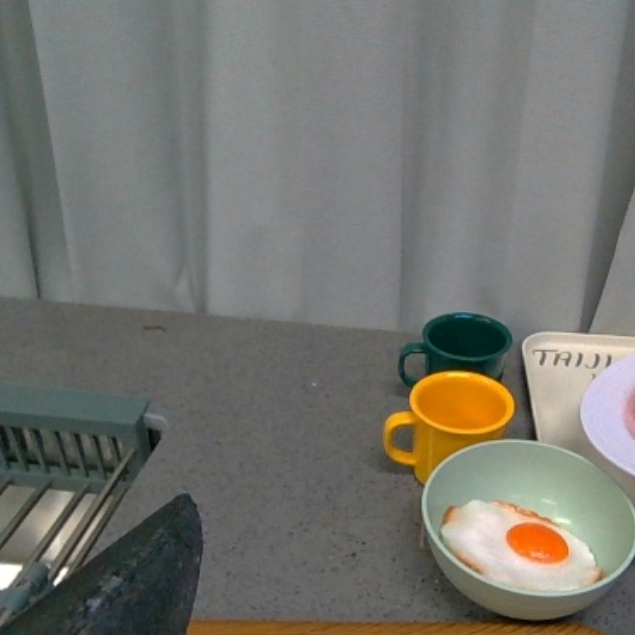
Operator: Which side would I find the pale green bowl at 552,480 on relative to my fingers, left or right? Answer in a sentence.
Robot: Measured against the claw, the pale green bowl at 552,480 lies right.
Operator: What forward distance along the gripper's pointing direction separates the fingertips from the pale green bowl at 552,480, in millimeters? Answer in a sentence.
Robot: The approach-axis offset between the TCP and the pale green bowl at 552,480 is 302 millimeters.
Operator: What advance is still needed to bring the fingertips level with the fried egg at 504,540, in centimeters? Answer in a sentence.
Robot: The fingertips would draw even with the fried egg at 504,540 after a forward move of 25.5 centimeters.
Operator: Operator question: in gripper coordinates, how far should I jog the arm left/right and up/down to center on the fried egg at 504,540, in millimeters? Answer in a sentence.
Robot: In the end effector's frame, pointing the fingers straight at the fried egg at 504,540 calls for a shift of 46 millimeters to the right and 233 millimeters down.
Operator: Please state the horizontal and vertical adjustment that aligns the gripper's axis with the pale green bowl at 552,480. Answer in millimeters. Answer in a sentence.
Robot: The alignment correction needed for the pale green bowl at 552,480 in the gripper's own frame is 84 millimeters to the right and 221 millimeters down.
